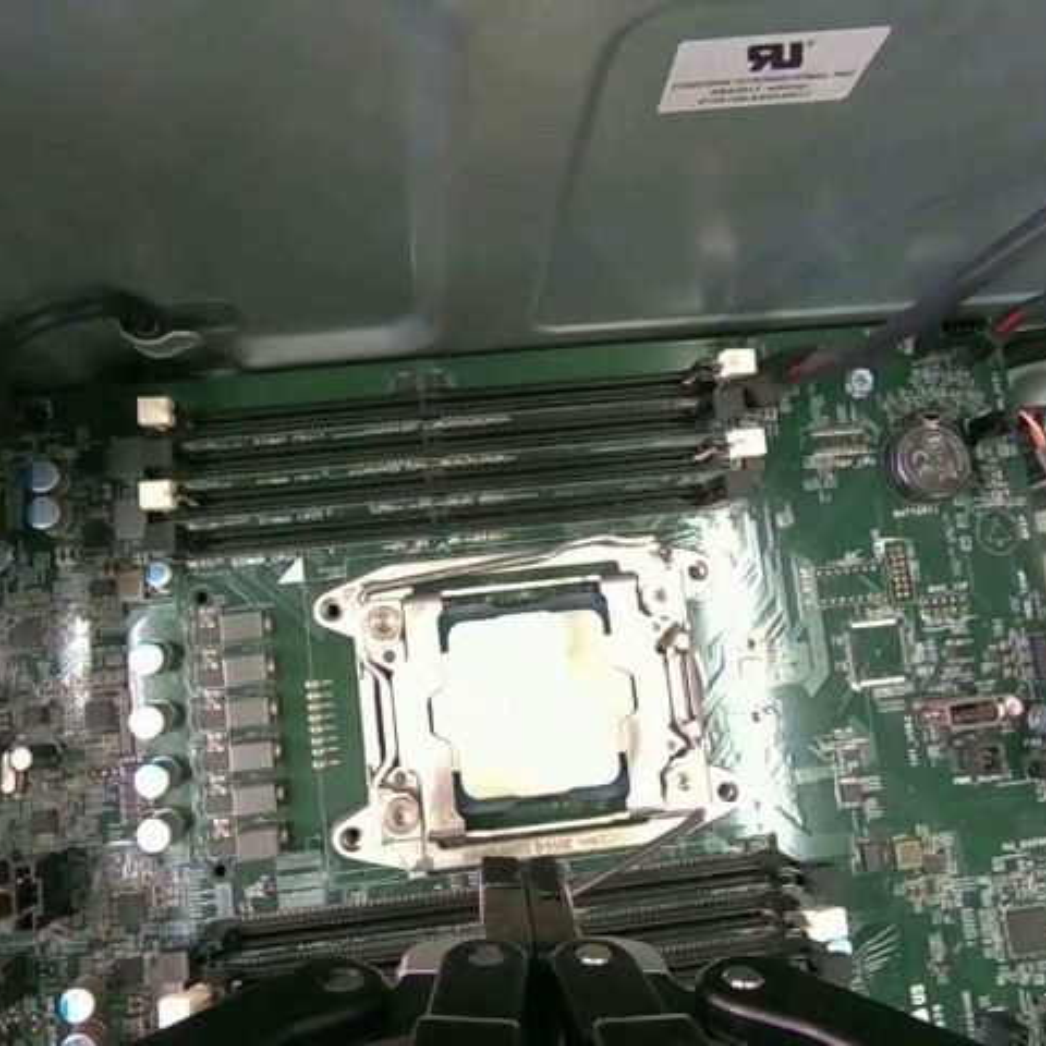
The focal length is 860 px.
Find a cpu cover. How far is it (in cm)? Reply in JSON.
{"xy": [676, 702], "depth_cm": 21.3}
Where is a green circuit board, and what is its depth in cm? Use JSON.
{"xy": [925, 722], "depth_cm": 22.2}
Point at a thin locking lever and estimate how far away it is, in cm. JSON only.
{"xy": [630, 857], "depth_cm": 21.1}
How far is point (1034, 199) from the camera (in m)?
0.176
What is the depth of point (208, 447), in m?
0.218
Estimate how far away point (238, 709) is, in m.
0.205
